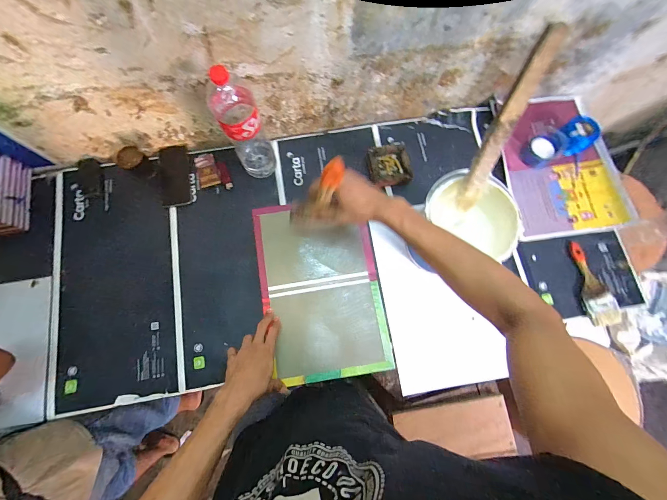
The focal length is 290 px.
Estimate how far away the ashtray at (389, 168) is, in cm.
77.4
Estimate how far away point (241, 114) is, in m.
0.595
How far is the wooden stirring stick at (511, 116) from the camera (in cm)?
47.9
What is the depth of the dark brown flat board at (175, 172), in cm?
78.0
